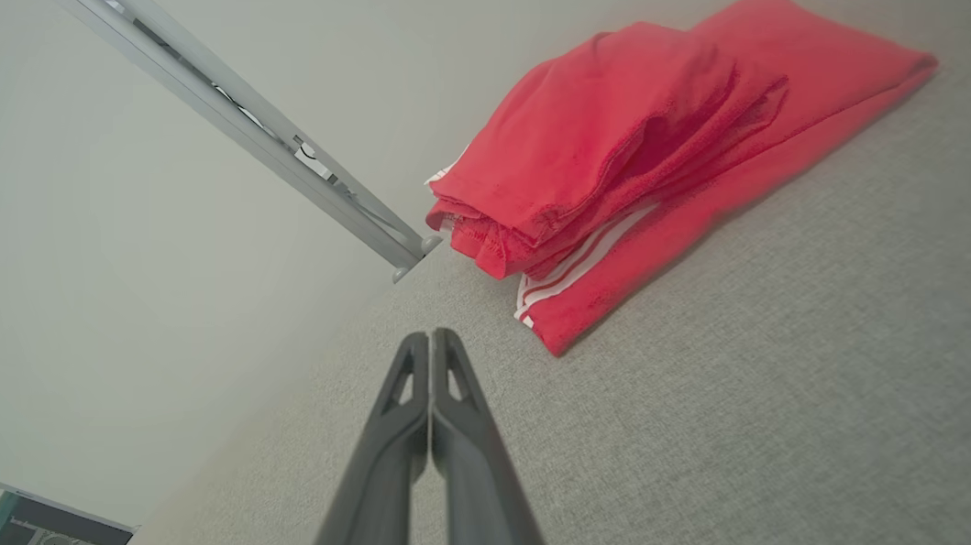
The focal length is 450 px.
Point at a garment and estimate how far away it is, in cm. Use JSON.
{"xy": [645, 141], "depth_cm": 22.5}
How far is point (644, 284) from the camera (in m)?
0.232
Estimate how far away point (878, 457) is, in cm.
13.1
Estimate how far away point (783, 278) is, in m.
0.184
